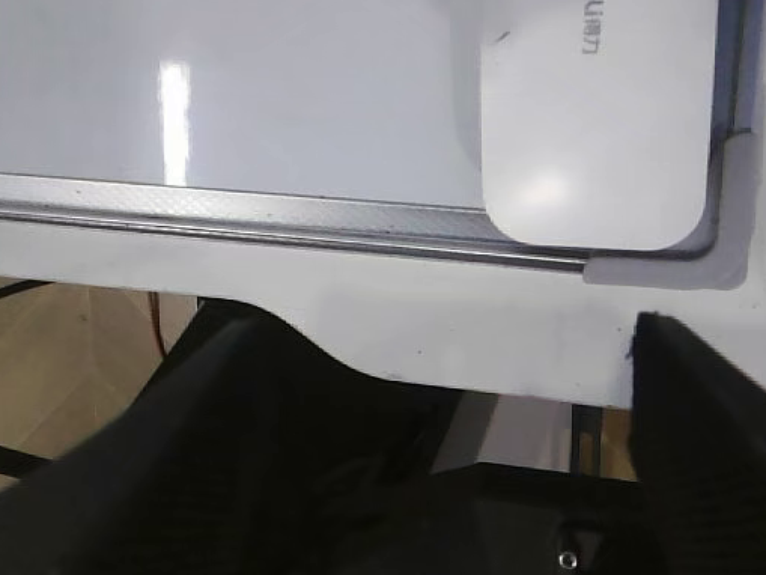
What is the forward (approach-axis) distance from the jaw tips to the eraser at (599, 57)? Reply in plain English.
In the gripper's forward direction, the gap from the tips to the eraser at (599, 57) measures 9.2 centimetres.
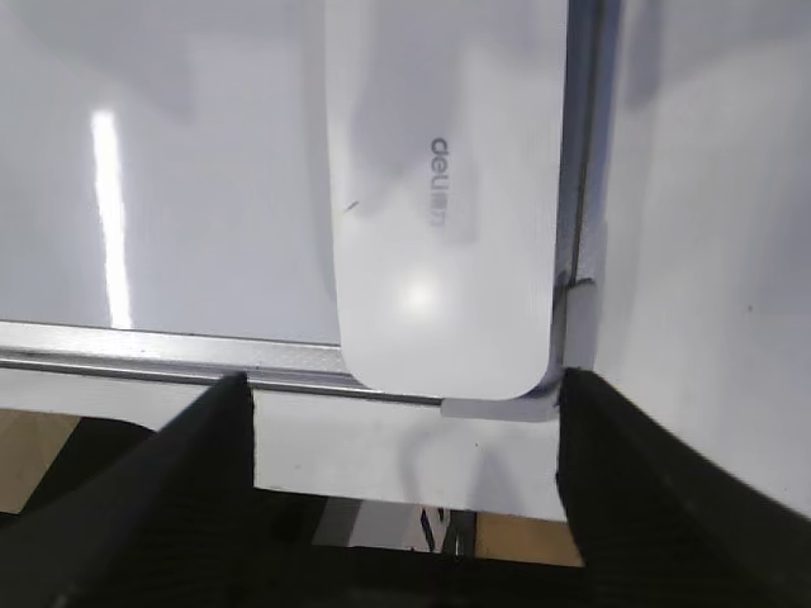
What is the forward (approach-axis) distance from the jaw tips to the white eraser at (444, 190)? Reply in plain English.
In the gripper's forward direction, the gap from the tips to the white eraser at (444, 190) measures 6.0 centimetres.
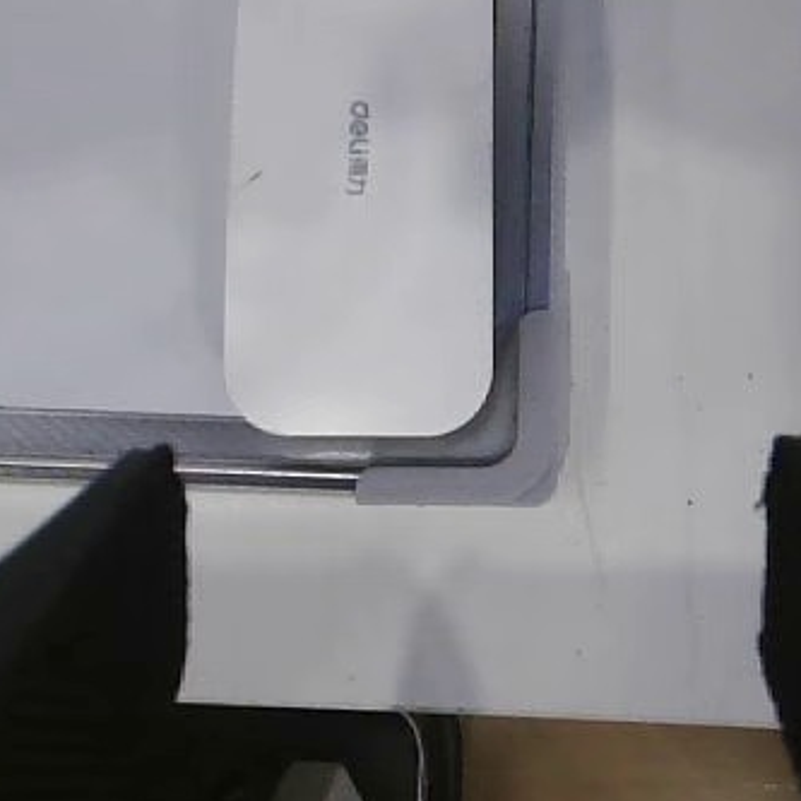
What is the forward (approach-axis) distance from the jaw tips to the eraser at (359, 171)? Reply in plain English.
In the gripper's forward direction, the gap from the tips to the eraser at (359, 171) measures 15.6 centimetres.
